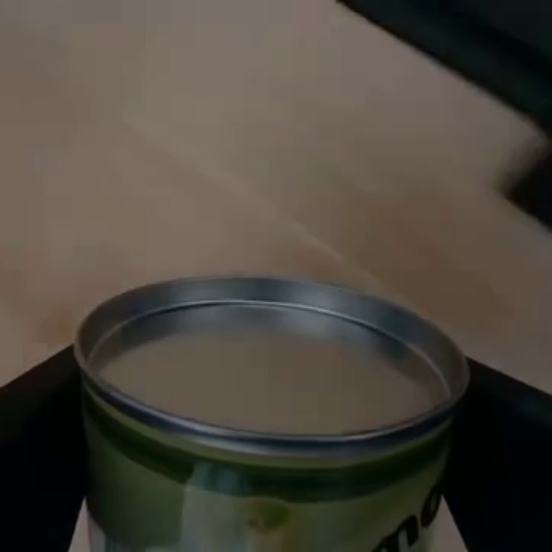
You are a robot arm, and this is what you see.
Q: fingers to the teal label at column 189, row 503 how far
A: About 4.4 centimetres straight-line.
